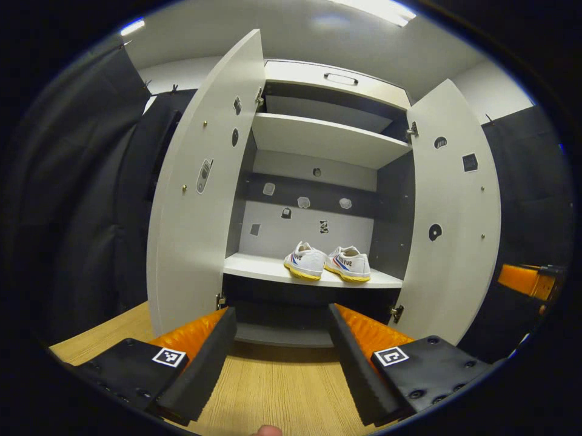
[request] Range to the cabinet at pixel (330, 139)? Give it in meters.
[reply] The distance from the camera to the cabinet at pixel (330, 139) comes out to 0.563 metres.
[request] Which one is closer up, the spot at pixel (153, 130) or the spot at pixel (322, 90)?
[reply] Looking at the spot at pixel (153, 130) and the spot at pixel (322, 90), what sits nearer the lens is the spot at pixel (322, 90).
[request] If you stretched a string from the cabinet at pixel (330, 139) straight to the spot at pixel (297, 181), how long would it be? Give it in meters.
[reply] distance from the cabinet at pixel (330, 139) to the spot at pixel (297, 181) is roughly 0.229 metres
[request] Need to know if the spot at pixel (297, 181) is further from the camera than the spot at pixel (352, 105). Write 1 for yes and 0 for no.
[reply] 1
[request] Judging by depth only, is the spot at pixel (145, 126) nearer to the viewer than the spot at pixel (243, 111)? Write 1 for yes and 0 for no.
[reply] 0
